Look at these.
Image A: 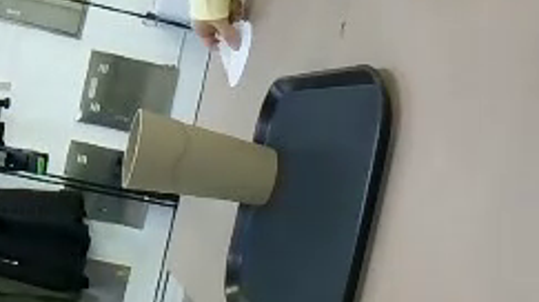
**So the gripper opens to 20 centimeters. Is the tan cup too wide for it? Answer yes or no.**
No

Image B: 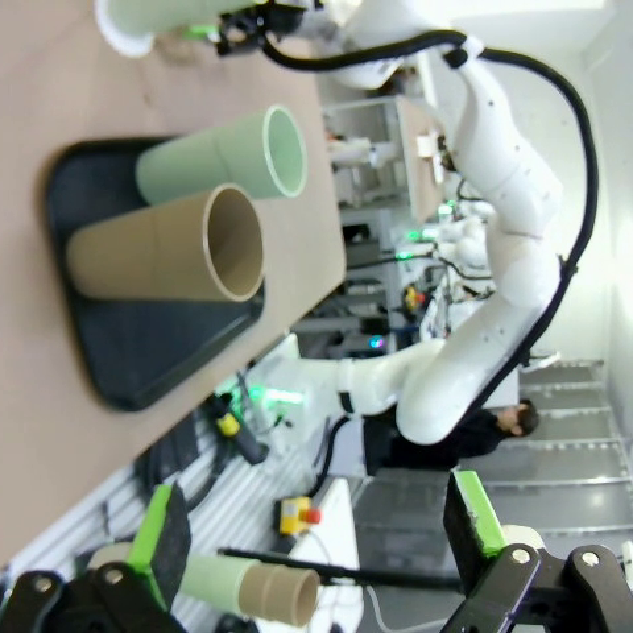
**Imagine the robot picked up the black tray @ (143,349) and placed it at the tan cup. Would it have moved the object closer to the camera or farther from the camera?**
closer

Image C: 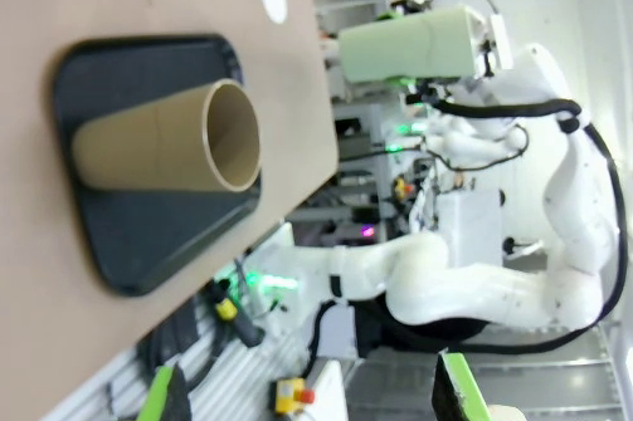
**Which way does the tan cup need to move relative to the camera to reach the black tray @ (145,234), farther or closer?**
farther

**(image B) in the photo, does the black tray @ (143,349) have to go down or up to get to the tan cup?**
up

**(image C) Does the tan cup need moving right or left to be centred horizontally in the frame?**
right

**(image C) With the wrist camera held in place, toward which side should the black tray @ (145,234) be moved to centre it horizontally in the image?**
right

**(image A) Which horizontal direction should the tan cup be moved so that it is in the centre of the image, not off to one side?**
right

